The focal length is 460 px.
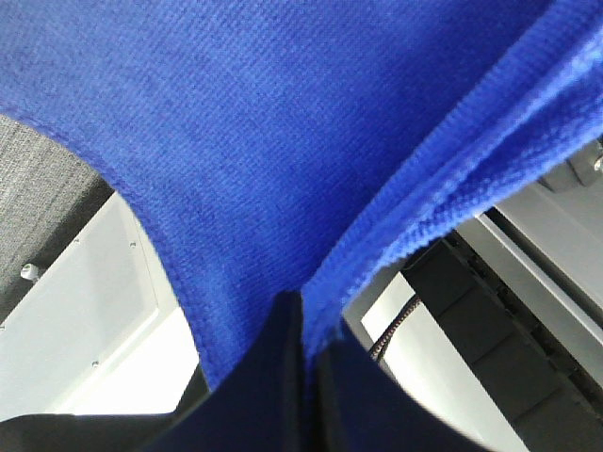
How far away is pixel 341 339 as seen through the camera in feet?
0.304

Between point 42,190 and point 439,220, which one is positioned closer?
point 439,220

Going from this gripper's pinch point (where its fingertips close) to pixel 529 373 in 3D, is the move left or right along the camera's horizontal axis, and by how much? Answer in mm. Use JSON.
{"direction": "right", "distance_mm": 122}

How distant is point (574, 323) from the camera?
30.6cm

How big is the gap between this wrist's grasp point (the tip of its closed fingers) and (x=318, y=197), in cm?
3.6

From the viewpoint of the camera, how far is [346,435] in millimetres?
62

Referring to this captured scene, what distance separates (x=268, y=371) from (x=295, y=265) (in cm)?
5.0

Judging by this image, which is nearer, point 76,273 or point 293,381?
point 293,381

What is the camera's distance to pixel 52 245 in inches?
41.88

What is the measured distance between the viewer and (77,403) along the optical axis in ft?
2.599

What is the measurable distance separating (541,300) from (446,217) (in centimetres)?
28.2

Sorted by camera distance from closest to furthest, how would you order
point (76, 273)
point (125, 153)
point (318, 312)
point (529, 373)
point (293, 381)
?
point (293, 381) < point (318, 312) < point (125, 153) < point (529, 373) < point (76, 273)

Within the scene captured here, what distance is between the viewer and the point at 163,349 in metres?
0.778

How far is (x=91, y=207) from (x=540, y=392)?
0.990 metres

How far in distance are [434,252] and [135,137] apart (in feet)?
0.740

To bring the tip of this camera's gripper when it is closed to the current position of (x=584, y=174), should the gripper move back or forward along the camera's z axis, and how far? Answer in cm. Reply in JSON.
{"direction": "forward", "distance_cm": 8.0}

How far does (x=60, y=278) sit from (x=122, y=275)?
0.221 metres

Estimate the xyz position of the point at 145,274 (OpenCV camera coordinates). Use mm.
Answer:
(-263, 118, 796)

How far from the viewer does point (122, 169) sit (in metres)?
0.137

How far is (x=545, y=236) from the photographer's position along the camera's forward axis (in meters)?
0.275

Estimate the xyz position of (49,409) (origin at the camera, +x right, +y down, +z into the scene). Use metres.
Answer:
(-0.435, 0.355, 0.816)

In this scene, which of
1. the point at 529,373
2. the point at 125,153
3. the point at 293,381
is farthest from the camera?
the point at 529,373

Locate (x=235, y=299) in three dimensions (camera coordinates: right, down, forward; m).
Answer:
(-0.018, 0.027, 0.131)

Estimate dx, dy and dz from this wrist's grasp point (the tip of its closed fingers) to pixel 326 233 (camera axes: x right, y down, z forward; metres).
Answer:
(0.008, -0.024, 0.009)

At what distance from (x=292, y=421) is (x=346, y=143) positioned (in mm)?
81

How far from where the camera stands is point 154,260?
0.793 meters
